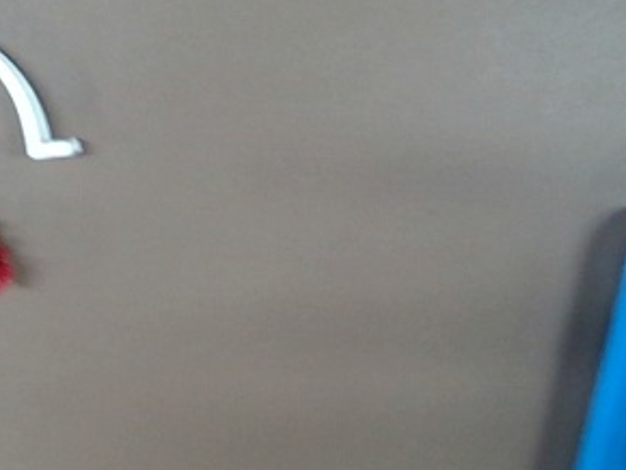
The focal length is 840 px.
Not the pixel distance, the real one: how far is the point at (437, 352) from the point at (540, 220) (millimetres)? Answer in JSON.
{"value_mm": 108}
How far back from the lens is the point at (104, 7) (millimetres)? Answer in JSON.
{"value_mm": 498}
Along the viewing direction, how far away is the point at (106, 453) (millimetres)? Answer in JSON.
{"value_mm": 544}
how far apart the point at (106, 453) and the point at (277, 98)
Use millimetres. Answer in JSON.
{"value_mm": 260}
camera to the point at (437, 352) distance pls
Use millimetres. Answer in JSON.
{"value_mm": 569}
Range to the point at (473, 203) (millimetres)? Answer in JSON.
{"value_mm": 556}
